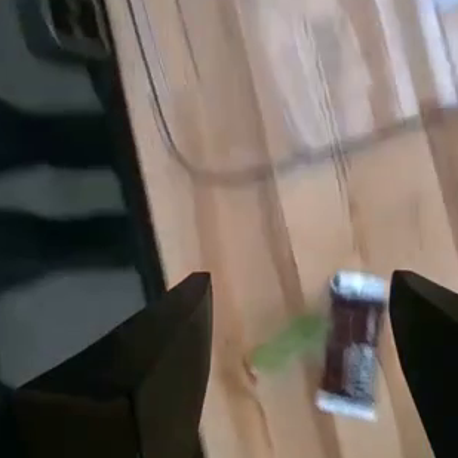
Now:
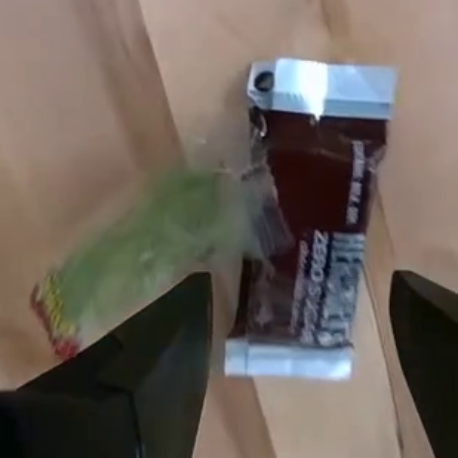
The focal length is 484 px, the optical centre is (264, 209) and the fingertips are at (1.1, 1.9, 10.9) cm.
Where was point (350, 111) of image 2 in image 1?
[366, 296]
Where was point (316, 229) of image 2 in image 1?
[352, 341]
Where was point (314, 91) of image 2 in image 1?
[356, 286]
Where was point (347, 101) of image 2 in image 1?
[369, 292]
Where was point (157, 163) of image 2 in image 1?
[295, 309]
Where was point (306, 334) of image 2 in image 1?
[348, 388]
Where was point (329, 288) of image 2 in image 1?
[360, 369]
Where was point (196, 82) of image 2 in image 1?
[312, 279]
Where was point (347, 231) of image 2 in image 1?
[367, 344]
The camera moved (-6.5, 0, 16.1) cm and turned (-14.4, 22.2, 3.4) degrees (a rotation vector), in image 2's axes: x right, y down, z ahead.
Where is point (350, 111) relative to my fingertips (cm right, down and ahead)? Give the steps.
In image 1: (366, 296)
Lens distortion: small
Without the rotation = (366, 296) rotated by (14.4, -22.2, -3.4) degrees = (176, 171)
Disparity in x = 176 - 350 = -174 px
Pixels from centre = 176 - 264 = -88 px
Depth = (focal length · move right - pixels from centre · move ahead) / disparity = (484 · (-6.5) - (-88) · 16.1) / (-174) = (-3146 - (-1416.8)) / (-174) = -1729.2 / (-174) = 9.9 cm
Right of the camera = (x - centre x) · depth / focal length = (350 - 264) · 9.9 / 484 = 1.8 cm
Down from the camera = (y - centre y) · depth / focal length = (111 - 209) · 9.9 / 484 = -2.0 cm
Offset = (right, down, depth) - fingertips = (1.8, -2.0, 9.9) - (1.1, 1.9, 10.9) = (0.7, -3.9, -1.0) cm
Between the fingers? no
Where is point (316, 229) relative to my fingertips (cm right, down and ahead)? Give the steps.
In image 1: (352, 341)
Lens distortion: small
Without the rotation = (352, 341) rotated by (14.4, -22.2, -3.4) degrees = (165, 215)
Disparity in x = 165 - 316 = -151 px
Pixels from centre = 165 - 264 = -99 px
Depth = (focal length · move right - pixels from centre · move ahead) / disparity = (484 · (-6.5) - (-99) · 16.1) / (-151) = (-3146 - (-1593.9)) / (-151) = -1552.1 / (-151) = 10.3 cm
Right of the camera = (x - centre x) · depth / focal length = (316 - 264) · 10.3 / 484 = 1.1 cm
Down from the camera = (y - centre y) · depth / focal length = (229 - 209) · 10.3 / 484 = 0.4 cm
Offset = (right, down, depth) - fingertips = (1.1, 0.4, 10.3) - (1.1, 1.9, 10.9) = (0.0, -1.5, -0.6) cm
Between the fingers? maybe
